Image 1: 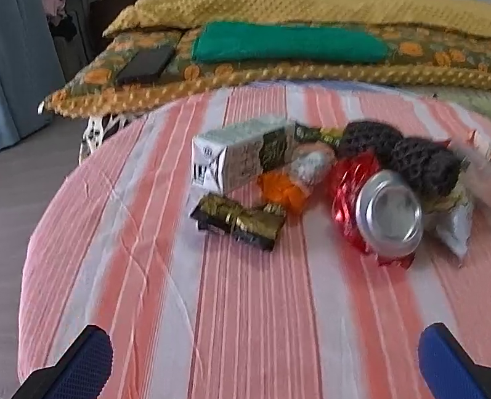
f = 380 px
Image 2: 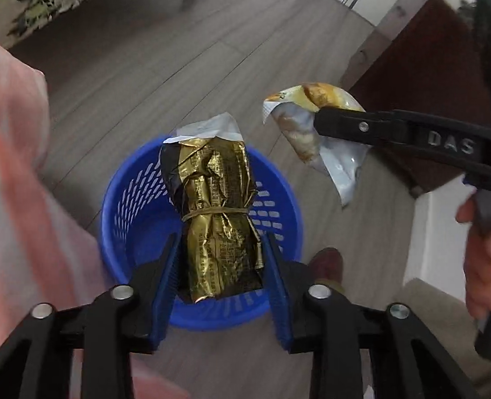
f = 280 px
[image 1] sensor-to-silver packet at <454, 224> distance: 290 mm.
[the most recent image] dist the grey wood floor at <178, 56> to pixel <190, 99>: 183 mm.
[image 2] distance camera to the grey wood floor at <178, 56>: 748 mm.
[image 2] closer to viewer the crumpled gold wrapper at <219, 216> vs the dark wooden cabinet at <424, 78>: The crumpled gold wrapper.
